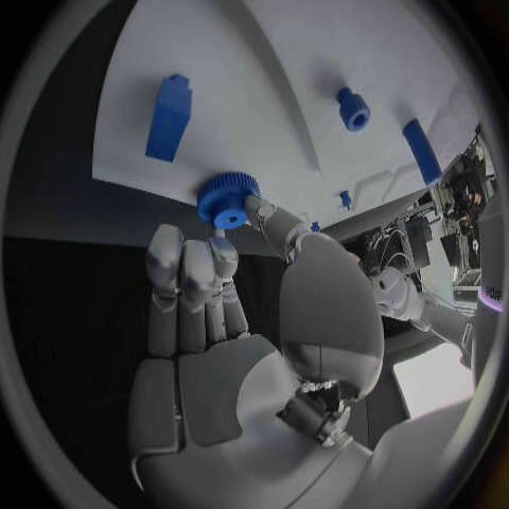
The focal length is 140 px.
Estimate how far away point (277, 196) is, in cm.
15.4
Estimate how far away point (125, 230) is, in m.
0.141
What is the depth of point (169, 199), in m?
0.119
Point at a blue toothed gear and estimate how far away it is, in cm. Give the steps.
Pixel: (222, 200)
Edges: (212, 223), (241, 172)
Size in pixels = sqrt((241 - 212)^2 + (223 - 172)^2) = 59 px
Physical size ≈ 4.5 cm
Depth = focal length * physical size / size in pixels = 140 * 4.5 / 59 = 10.7 cm
